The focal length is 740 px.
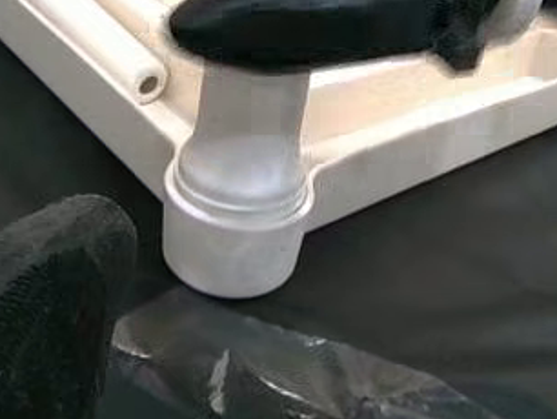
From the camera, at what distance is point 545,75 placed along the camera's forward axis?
0.503m

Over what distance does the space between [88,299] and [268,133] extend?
18.5 centimetres

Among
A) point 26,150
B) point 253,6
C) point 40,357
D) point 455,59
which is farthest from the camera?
point 26,150

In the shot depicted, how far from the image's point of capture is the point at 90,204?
0.096 m

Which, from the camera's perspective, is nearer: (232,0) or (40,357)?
(40,357)

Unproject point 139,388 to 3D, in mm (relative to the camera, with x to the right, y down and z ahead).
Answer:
(-46, 58, 253)

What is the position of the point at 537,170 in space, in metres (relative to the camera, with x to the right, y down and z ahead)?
(0.148, -0.022, 0.417)

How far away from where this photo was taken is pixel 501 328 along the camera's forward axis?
0.302 m

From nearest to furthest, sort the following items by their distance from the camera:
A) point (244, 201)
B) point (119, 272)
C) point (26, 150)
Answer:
point (119, 272) → point (244, 201) → point (26, 150)

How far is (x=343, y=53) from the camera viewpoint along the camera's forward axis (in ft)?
0.671

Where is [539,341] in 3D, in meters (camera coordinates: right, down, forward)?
(0.105, 0.053, 0.299)

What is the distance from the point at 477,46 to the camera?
0.225 meters

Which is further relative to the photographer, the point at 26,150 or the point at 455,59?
the point at 26,150

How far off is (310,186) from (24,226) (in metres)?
0.218

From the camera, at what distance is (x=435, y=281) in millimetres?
320

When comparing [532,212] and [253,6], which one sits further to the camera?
[532,212]

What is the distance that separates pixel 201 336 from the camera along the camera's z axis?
27.5cm

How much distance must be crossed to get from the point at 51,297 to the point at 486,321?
25.3 centimetres

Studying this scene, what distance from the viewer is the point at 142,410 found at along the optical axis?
9.72 inches

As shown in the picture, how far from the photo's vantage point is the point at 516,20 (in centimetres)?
22.1

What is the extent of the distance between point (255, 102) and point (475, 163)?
0.640 feet

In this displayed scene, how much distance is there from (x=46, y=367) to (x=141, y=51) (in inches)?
11.52

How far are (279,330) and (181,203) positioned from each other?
0.197 ft
